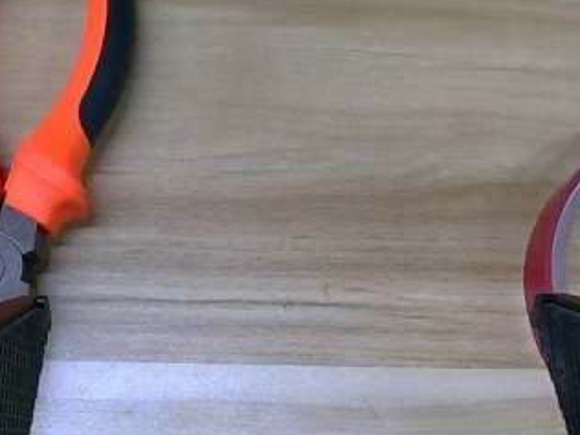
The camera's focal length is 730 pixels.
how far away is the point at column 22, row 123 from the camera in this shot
19 cm

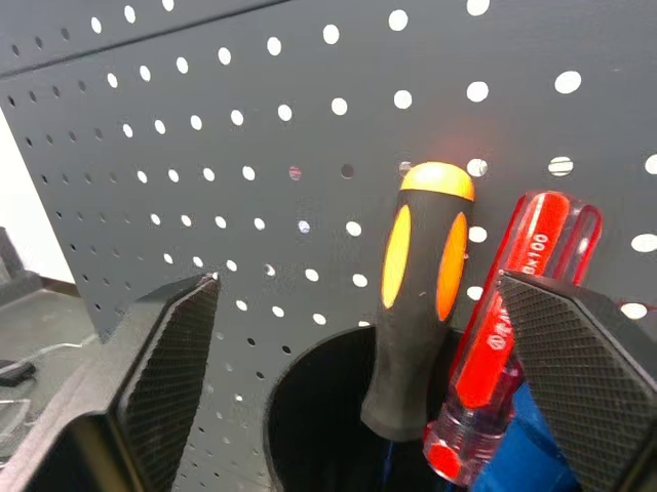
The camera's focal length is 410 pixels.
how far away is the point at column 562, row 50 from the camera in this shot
11 cm

